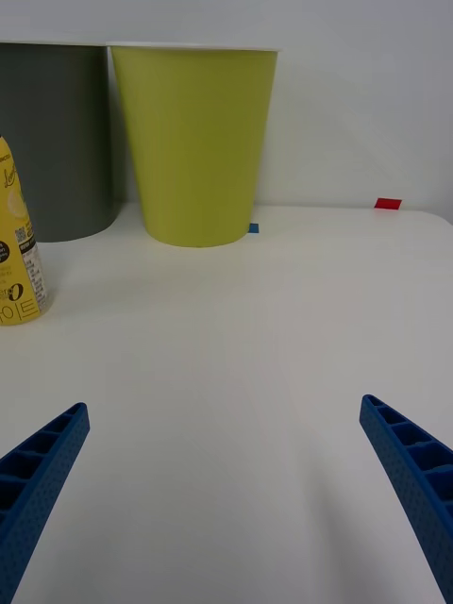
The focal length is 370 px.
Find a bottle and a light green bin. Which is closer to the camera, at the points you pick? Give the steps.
Bottle: at (16, 245), depth ≈ 31.6 cm
Light green bin: at (196, 142), depth ≈ 41.7 cm
Compare the depths: 31.6 < 41.7
Closer: bottle
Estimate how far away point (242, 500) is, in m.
0.219
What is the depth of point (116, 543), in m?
0.198
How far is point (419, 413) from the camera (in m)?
0.277
